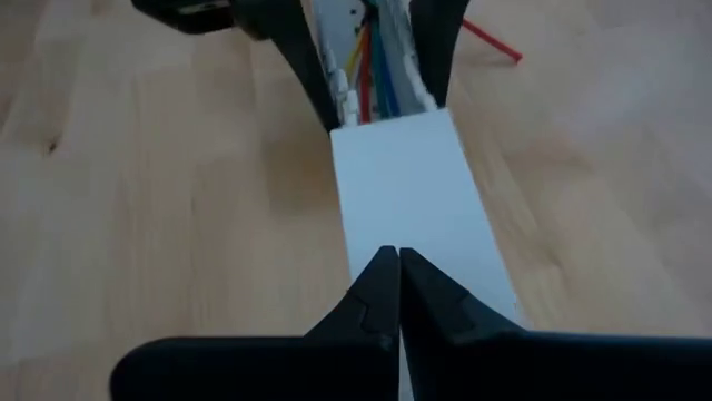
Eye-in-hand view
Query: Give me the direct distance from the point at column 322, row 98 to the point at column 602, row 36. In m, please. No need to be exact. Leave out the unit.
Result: 0.22
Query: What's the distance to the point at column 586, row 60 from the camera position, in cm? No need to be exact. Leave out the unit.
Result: 24
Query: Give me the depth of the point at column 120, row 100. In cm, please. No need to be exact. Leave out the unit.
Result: 25
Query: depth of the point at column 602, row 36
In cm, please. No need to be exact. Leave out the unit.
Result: 25
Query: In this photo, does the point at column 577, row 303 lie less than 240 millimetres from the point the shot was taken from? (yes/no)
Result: yes
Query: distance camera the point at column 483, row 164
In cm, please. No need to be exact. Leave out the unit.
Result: 20
